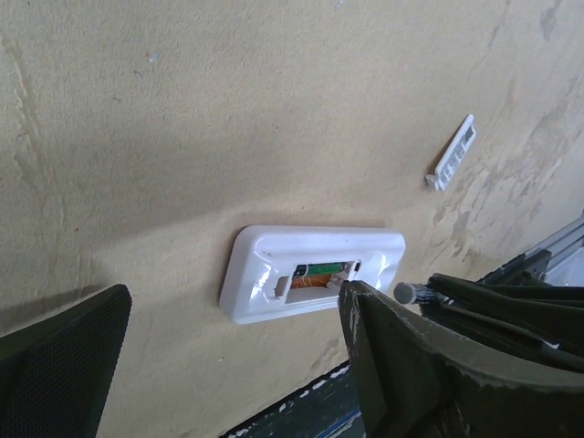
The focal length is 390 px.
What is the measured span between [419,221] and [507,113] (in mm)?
123

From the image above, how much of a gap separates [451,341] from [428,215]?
0.225 metres

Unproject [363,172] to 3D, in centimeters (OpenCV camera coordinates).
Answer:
(4.1, -2.7, 23.2)

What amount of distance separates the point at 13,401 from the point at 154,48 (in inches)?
4.36

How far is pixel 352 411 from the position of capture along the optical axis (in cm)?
34.1

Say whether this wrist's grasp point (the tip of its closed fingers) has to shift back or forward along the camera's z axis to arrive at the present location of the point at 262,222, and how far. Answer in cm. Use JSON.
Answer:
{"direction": "forward", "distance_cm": 4.7}

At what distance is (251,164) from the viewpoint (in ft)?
0.577

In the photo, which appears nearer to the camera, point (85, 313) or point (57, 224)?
point (85, 313)

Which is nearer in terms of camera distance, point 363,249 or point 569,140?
point 363,249

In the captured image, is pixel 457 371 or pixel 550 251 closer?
pixel 457 371

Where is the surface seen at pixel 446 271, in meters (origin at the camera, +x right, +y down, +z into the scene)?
(0.141, 0.048, 0.370)

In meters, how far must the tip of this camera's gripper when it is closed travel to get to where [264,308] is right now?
0.043

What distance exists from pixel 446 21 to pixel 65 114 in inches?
8.37

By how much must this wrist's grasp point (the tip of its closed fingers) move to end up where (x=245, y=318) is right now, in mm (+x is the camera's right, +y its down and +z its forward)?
(-2, 22, 38)

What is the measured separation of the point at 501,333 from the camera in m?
0.173

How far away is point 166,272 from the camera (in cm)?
16.6

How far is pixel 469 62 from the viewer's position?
0.265m

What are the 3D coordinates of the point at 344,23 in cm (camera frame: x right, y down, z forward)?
(2.4, -9.0, 18.2)

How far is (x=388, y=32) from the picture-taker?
0.203 m

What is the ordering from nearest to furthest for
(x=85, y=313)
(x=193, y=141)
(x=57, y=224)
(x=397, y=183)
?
(x=85, y=313) < (x=57, y=224) < (x=193, y=141) < (x=397, y=183)

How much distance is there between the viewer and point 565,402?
1.95 inches

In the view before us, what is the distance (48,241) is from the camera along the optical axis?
0.422 ft

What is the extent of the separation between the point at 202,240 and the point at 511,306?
5.33 inches

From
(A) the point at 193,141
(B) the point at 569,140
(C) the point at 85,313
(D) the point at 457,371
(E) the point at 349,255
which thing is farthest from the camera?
(B) the point at 569,140

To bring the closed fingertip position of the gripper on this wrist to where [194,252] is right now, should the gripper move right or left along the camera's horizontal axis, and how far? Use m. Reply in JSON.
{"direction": "left", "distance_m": 0.024}

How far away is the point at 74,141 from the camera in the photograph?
0.123 meters
